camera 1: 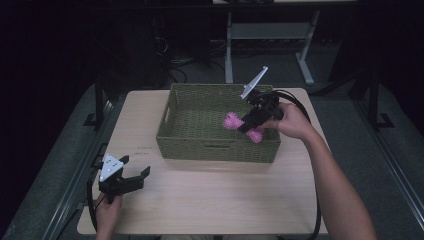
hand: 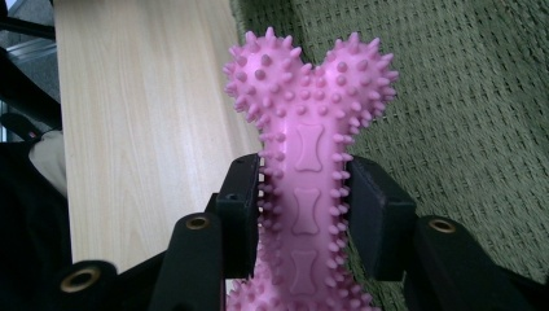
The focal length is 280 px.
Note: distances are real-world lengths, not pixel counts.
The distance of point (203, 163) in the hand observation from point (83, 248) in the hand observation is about 0.151 metres.
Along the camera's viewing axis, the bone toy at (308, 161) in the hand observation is 0.079 metres out.
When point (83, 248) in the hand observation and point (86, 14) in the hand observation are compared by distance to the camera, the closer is point (83, 248) in the hand observation.
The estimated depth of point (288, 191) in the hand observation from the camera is 0.080 metres.
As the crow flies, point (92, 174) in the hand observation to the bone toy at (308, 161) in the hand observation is 0.311 metres.
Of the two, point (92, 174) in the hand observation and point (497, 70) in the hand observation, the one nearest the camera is point (497, 70) in the hand observation.
